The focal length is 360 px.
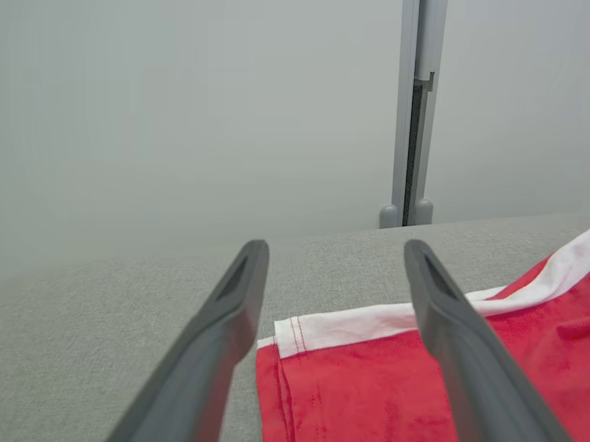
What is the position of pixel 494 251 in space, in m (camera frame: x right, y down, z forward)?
(0.217, 0.032, 0.357)

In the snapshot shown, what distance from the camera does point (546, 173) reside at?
77.2 cm

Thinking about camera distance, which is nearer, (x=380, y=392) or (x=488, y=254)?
(x=380, y=392)

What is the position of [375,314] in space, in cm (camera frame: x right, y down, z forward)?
(6.0, 6.9, 25.3)

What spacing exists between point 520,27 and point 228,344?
82.0 cm

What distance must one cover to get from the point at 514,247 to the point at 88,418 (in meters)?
0.41

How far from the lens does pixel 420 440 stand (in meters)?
0.17

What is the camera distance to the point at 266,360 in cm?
24.8

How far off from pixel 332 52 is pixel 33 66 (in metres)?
0.51

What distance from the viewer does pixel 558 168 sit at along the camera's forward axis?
2.516 ft

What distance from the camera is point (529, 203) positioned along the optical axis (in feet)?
2.65

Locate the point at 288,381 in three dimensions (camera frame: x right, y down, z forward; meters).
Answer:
(-0.004, 0.103, 0.223)

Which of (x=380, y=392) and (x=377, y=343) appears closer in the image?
(x=380, y=392)

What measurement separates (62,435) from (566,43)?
940 millimetres

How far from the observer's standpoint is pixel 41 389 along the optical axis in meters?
0.26

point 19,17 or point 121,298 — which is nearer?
point 121,298

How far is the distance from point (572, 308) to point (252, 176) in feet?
2.04

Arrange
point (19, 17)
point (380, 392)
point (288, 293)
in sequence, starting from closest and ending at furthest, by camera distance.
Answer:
point (380, 392)
point (288, 293)
point (19, 17)

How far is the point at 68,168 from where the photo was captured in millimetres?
742

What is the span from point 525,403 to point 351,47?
2.277 feet

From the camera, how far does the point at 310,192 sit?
773mm

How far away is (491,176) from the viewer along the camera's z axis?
30.62 inches

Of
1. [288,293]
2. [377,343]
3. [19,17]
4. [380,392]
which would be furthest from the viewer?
[19,17]
